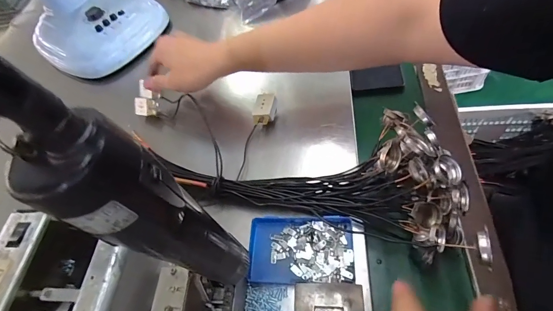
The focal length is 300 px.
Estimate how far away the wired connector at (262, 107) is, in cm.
42.5
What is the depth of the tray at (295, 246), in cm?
33.3
